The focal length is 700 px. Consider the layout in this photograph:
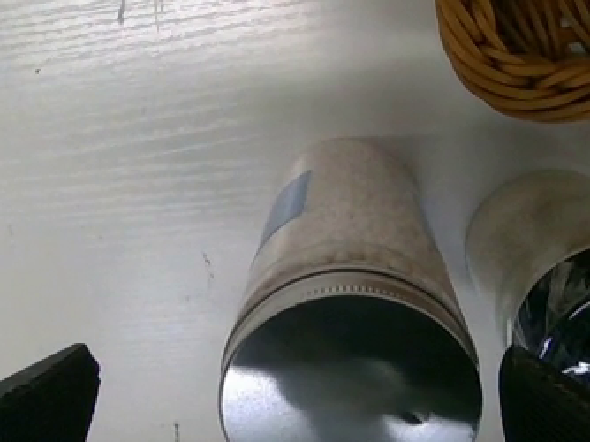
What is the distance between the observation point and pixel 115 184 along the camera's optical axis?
0.29 m

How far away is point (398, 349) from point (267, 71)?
16.0 cm

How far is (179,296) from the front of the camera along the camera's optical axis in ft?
1.00

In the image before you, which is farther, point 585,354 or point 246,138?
point 246,138

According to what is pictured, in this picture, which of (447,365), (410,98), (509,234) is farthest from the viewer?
(410,98)

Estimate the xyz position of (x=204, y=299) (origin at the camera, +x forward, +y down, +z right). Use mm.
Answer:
(304, 35, -40)

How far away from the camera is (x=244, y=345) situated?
0.14 metres

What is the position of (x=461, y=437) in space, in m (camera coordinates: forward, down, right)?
(0.145, 0.047, 0.036)

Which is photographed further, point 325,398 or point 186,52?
point 186,52

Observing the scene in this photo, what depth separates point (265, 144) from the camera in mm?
282

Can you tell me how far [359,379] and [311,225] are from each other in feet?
0.16

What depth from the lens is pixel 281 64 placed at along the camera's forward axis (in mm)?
272

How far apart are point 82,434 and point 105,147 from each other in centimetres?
17.0

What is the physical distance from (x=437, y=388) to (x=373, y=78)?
157 millimetres

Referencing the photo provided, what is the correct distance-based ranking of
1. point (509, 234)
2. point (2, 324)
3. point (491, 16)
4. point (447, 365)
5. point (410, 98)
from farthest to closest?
1. point (2, 324)
2. point (410, 98)
3. point (509, 234)
4. point (491, 16)
5. point (447, 365)

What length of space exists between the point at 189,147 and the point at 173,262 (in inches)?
1.99

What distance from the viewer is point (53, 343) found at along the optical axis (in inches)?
12.45

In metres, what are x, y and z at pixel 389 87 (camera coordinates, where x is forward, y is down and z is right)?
(0.272, -0.051, 0.037)

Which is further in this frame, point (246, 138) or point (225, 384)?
point (246, 138)

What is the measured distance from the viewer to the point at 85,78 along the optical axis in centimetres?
27.9

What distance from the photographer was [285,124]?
0.915 feet

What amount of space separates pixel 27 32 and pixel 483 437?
0.857 ft

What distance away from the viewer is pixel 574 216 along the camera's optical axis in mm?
224
